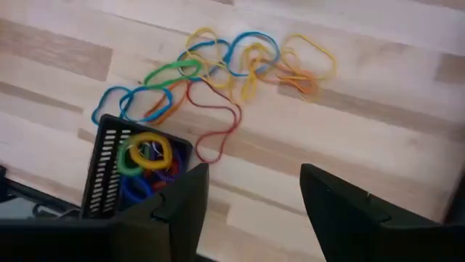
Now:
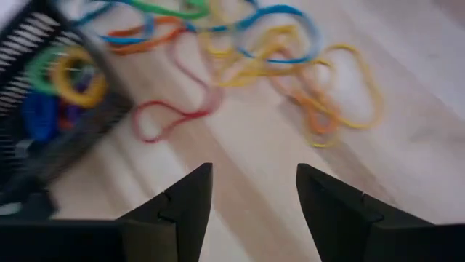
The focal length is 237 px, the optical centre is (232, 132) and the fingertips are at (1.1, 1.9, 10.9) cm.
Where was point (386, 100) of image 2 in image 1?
[333, 51]
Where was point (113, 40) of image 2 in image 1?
[149, 117]
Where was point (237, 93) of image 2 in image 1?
[249, 100]
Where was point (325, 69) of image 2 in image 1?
[290, 55]
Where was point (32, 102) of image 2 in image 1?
[126, 185]
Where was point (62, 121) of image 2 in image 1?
[156, 183]
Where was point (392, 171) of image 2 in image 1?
[361, 87]
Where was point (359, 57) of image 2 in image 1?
[304, 37]
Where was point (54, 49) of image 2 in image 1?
[123, 145]
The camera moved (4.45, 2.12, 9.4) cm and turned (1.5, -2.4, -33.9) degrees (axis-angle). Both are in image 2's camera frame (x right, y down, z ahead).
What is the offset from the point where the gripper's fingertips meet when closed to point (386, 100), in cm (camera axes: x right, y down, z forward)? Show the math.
In image 1: (333, 51)
Lens distortion: small
Without the rotation = (333, 51) rotated by (-1.5, 2.4, 33.9) degrees = (371, 130)
Shift in y = 130 − 100 = 30 px
Pixels from centre = 130 − 132 = -2 px
Depth = (focal length × move down − pixels from centre × move ahead) ÷ shift = (237 × 2.12 − (-2) × 9.4) ÷ 30 = (502.44 − (-18.8)) ÷ 30 = 521.24 ÷ 30 = 17.4 cm
Right of the camera = (x − centre x) × depth ÷ focal length = (386 − 232) × 17.4 ÷ 237 = 11.3 cm
Down from the camera = (y − centre y) × depth ÷ focal length = (100 − 132) × 17.4 ÷ 237 = -2.3 cm
Offset = (right, down, depth) − fingertips = (11.3, -2.3, 17.4) − (1.1, 1.9, 10.9) = (10.2, -4.2, 6.5) cm
Would the fingertips close on that exact spot? no
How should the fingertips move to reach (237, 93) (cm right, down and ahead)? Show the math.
In image 1: (249, 100)
Lens distortion: small
Without the rotation = (249, 100) rotated by (-1.5, 2.4, 33.9) degrees = (272, 124)
Shift in x = 272 − 237 = 35 px
Pixels from centre = 272 − 232 = 40 px
Depth = (focal length × move right − pixels from centre × move ahead) ÷ shift = (237 × 4.45 − 40 × 9.4) ÷ 35 = (1054.65 − 376) ÷ 35 = 678.65 ÷ 35 = 19.4 cm
Right of the camera = (x − centre x) × depth ÷ focal length = (237 − 232) × 19.4 ÷ 237 = 0.4 cm
Down from the camera = (y − centre y) × depth ÷ focal length = (93 − 132) × 19.4 ÷ 237 = -3.2 cm
Offset = (right, down, depth) − fingertips = (0.4, -3.2, 19.4) − (1.1, 1.9, 10.9) = (-0.7, -5.1, 8.5) cm
Would the fingertips close on that exact spot? no
